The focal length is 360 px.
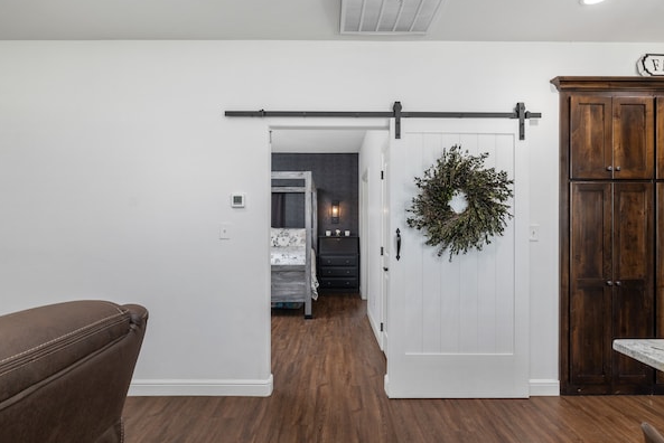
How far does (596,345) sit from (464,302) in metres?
1.03

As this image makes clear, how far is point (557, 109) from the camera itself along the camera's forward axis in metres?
2.69

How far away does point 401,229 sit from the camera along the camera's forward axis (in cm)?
263

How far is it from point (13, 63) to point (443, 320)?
370 cm

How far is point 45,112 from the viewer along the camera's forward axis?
272 centimetres

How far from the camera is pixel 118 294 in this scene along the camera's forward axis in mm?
2703

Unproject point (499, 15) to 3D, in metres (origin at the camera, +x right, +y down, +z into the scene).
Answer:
(1.10, -1.36, 2.40)

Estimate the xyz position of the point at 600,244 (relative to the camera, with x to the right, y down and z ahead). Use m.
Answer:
(1.97, 0.17, 2.65)

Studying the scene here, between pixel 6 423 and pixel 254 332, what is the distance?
7.12 ft

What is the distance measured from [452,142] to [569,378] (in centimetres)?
193

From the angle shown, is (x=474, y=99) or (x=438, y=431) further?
(x=474, y=99)

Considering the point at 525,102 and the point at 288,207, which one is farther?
the point at 288,207

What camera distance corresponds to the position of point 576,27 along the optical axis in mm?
2529

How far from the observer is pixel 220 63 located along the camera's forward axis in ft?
8.92

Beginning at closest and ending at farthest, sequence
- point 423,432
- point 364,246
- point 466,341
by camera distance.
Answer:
point 423,432 → point 466,341 → point 364,246

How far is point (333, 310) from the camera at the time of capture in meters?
5.24

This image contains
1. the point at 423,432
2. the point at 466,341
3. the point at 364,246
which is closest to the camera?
the point at 423,432

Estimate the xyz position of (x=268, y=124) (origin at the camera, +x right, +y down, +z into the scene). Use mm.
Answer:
(-474, -719, 2708)

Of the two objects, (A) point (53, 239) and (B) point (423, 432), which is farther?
(A) point (53, 239)

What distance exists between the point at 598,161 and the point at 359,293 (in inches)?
173

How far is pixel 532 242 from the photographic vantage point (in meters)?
2.69

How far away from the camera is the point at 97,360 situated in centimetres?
78

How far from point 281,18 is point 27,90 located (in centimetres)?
198
